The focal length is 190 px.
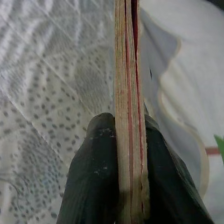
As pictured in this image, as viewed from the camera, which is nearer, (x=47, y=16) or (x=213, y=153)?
(x=213, y=153)

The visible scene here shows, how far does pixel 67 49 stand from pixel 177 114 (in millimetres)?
248

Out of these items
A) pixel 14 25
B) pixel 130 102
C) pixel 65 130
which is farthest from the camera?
pixel 14 25

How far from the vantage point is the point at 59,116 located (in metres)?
0.294

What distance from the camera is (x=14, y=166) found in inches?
9.03

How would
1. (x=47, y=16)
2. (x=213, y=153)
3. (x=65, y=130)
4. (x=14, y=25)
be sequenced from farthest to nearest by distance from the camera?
(x=47, y=16)
(x=14, y=25)
(x=65, y=130)
(x=213, y=153)

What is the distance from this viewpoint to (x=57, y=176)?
24.6cm

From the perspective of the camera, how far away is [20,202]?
214mm

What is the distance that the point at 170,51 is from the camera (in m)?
0.342

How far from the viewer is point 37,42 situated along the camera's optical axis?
354mm

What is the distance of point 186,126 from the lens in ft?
0.903

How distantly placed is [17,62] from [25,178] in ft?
0.624

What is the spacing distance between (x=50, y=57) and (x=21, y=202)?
0.246 m

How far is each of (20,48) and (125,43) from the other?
0.309 m

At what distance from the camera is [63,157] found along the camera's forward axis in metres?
0.264

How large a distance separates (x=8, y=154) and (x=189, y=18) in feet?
1.312

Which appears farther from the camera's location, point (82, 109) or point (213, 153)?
point (82, 109)

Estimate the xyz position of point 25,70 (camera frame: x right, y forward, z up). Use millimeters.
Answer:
(-143, 309, 68)

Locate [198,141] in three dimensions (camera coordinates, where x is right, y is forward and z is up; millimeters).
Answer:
(117, 258, -39)

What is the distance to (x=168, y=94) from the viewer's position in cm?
31.5

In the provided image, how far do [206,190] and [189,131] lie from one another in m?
0.078

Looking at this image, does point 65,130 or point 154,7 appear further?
point 154,7

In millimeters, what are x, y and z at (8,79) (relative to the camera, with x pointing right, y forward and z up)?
(-158, 286, 49)
